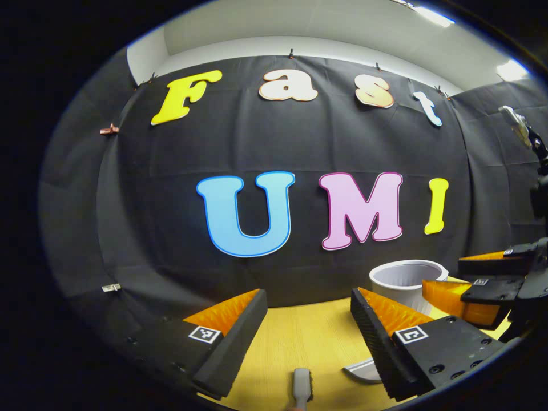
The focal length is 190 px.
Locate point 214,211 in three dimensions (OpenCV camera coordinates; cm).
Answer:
(-20.2, 2.2, 59.2)

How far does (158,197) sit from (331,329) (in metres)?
0.821

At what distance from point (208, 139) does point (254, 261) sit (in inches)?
20.12

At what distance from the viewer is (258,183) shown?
1.932 ft

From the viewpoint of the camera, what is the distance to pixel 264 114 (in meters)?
0.577

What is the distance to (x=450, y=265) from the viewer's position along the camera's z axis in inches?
24.51

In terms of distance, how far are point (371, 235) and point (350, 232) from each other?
0.093 meters

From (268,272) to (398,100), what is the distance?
100.8 centimetres

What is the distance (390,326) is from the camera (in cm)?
6.5

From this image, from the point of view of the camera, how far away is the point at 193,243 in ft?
1.969

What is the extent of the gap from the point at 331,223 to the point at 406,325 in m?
0.559

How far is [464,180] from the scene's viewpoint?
57.2 cm

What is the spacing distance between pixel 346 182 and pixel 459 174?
0.720 m

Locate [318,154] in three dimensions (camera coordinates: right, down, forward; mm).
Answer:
(146, -200, 590)

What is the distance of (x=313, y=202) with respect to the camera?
602 mm

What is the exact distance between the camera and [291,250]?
0.615 m

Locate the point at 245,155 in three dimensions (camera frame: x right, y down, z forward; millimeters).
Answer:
(-100, -186, 583)

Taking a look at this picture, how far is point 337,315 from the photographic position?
57.3 cm
